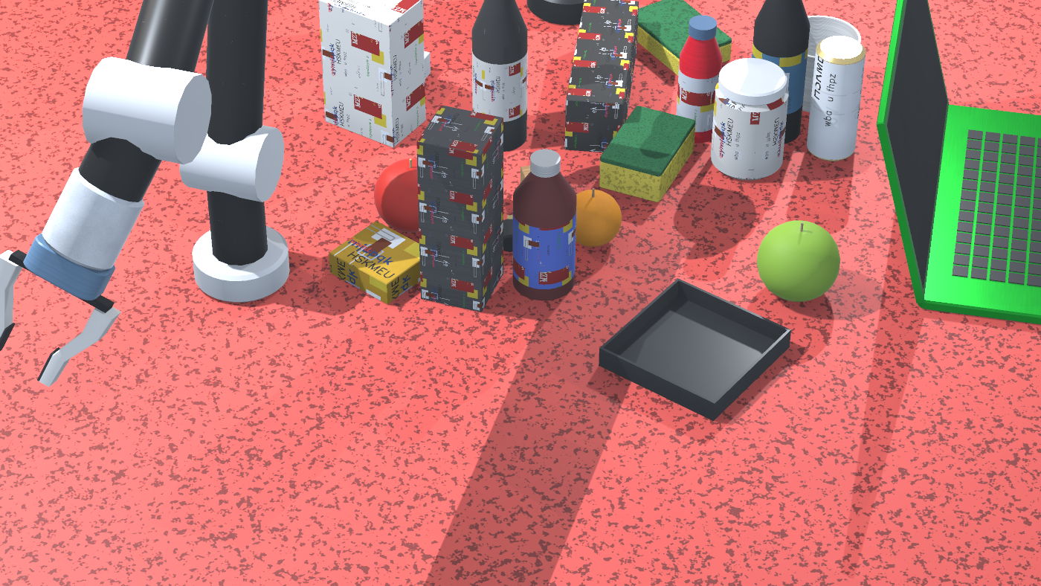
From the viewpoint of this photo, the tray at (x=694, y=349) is 2.42 m away.
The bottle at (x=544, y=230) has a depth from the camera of 2.42 m.
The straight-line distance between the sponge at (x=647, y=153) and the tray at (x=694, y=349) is 0.28 m.
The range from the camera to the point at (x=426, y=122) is 2.72 m.
